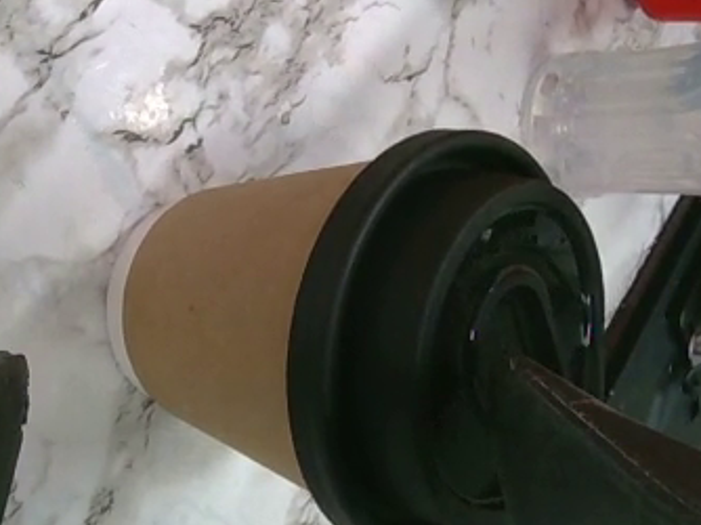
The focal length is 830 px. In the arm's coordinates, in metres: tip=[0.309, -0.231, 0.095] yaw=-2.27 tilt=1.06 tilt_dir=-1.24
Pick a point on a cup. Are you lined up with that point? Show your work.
Cup: at (305, 313)
Going straight down, the gripper lands at: (253, 374)
Gap right in the picture: about 0.003 m
Gap up in the picture: about 0.012 m
Picture right, in the arm's axes = (cos(yaw), sin(yaw)) = (cos(-2.27), sin(-2.27)) = (-0.644, -0.765)
Picture up, in the arm's axes = (-sin(yaw), cos(yaw)) = (0.765, -0.644)
Move = gap right * picture right + gap up * picture up = 0.003 * (-0.644, -0.765) + 0.012 * (0.765, -0.644) = (0.007, -0.010) m
New position = tip + move = (0.309, -0.231) + (0.007, -0.010) = (0.316, -0.241) m
Distance to move = sqrt(0.007^2 + (-0.010)^2) = 0.012 m
Lined up (within 0.02 m)? 0.012 < 0.02, so yes
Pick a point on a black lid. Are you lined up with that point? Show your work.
Black lid: at (448, 250)
Going straight down, the gripper lands at: (253, 374)
Gap right in the picture: about 0.018 m
Gap up in the picture: about 0.022 m
Picture right, in the arm's axes = (cos(yaw), sin(yaw)) = (cos(-2.27), sin(-2.27)) = (-0.644, -0.765)
Picture up, in the arm's axes = (-sin(yaw), cos(yaw)) = (0.765, -0.644)
Move = gap right * picture right + gap up * picture up = 0.018 * (-0.644, -0.765) + 0.022 * (0.765, -0.644) = (0.005, -0.028) m
New position = tip + move = (0.309, -0.231) + (0.005, -0.028) = (0.314, -0.259) m
Distance to move = sqrt(0.005^2 + (-0.028)^2) = 0.028 m
Lined up (within 0.02 m)? 0.028 >= 0.02, so no
